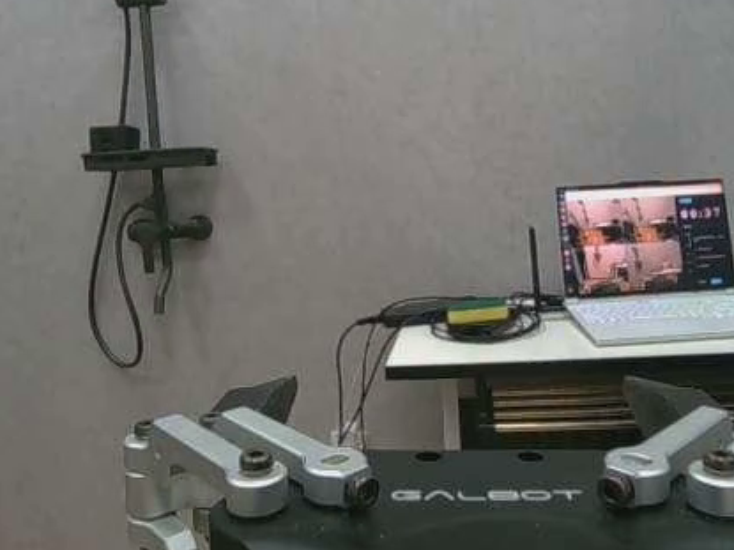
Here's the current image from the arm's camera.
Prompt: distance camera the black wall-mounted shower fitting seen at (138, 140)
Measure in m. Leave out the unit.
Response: 1.575

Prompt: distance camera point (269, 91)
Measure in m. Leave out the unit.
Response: 1.565

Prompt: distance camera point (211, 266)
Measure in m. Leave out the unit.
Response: 1.648

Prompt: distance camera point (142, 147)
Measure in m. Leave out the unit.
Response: 1.604

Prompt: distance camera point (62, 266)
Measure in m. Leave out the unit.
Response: 1.701

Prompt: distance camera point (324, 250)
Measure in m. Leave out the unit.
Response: 1.602

